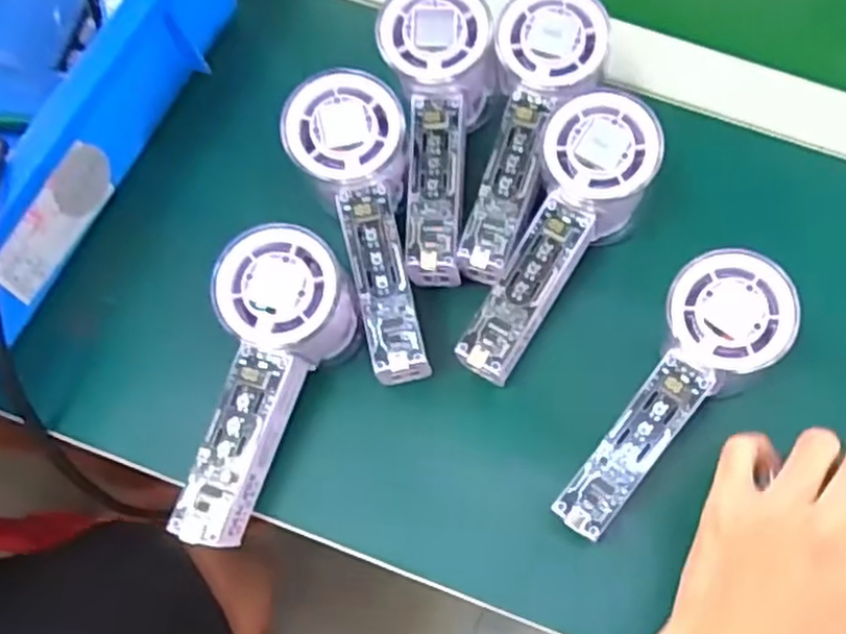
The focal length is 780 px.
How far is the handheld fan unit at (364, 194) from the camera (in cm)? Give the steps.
Opposite edges: (311, 76), (430, 375)
Real span ≈ 15.9 cm
Span in the image = √((430 − 311)² + (375 − 76)²) = 322 px
Depth = focal length × real span / span in the image = 780 × 15.9 / 322 = 38.5 cm
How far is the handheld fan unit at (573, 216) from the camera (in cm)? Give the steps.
Opposite edges: (629, 94), (485, 380)
Real span ≈ 16.0 cm
Span in the image = √((629 − 485)² + (380 − 94)²) = 320 px
Depth = focal length × real span / span in the image = 780 × 16.0 / 320 = 39.0 cm
